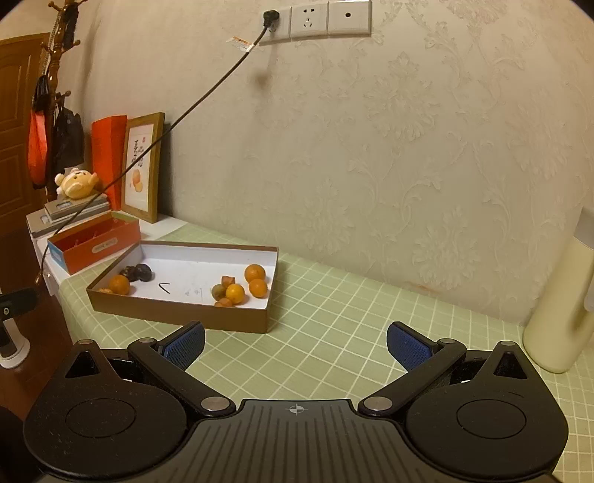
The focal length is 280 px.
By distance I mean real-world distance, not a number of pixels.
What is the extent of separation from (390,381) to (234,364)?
202 millimetres

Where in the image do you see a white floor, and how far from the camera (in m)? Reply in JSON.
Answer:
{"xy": [185, 276], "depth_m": 0.511}

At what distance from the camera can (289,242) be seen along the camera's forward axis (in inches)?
25.21

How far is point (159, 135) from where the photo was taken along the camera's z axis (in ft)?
2.23

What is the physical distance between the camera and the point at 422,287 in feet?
1.68

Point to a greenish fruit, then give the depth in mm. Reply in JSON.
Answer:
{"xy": [218, 291], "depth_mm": 442}

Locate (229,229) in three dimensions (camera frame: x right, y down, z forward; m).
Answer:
(-0.182, -0.077, 0.724)

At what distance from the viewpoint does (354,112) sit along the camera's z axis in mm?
456

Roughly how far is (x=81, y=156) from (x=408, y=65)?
1.45 m

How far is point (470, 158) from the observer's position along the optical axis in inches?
15.01

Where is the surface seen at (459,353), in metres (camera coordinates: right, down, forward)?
(0.054, 0.032, 0.077)

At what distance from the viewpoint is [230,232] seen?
2.380 feet

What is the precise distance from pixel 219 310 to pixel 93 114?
134.2 cm

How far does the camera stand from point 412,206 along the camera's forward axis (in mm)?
470

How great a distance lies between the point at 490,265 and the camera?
1.393ft

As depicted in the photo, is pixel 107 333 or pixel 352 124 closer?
pixel 107 333

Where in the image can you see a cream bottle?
[560,308]

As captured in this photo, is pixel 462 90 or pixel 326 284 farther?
pixel 326 284

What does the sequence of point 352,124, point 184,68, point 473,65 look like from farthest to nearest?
point 184,68
point 352,124
point 473,65

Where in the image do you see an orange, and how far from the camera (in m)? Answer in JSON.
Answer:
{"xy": [118, 284], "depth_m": 0.417}

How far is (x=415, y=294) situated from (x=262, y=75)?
0.56 meters
